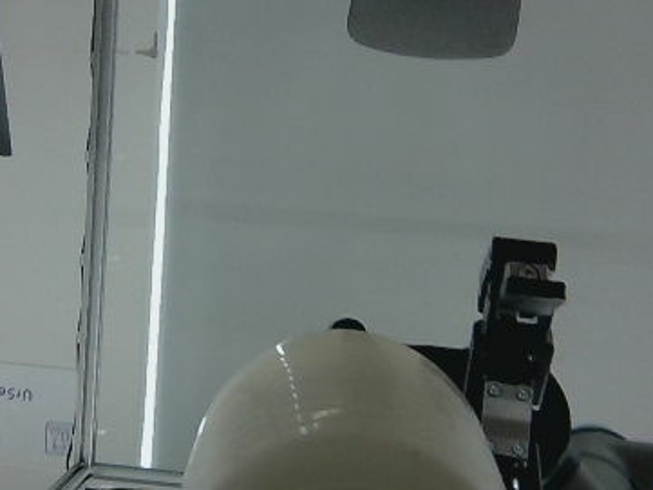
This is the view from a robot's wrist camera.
Of the spot at (89, 279) and the spot at (534, 96), the one nearer the lens is the spot at (89, 279).
Measured point to point, the spot at (558, 127) and the spot at (199, 71) are 1.06 metres apart.
In camera coordinates, the spot at (558, 127) has a depth of 2.46 metres.
The depth at the spot at (199, 71) is 2.51 metres.
Subtracting the depth of the spot at (444, 11) from that of the spot at (301, 190) gives 0.39 metres.
The depth of the spot at (628, 37) is 2.42 metres.
Between the spot at (534, 96) and the spot at (444, 11), the distance is 0.47 metres.
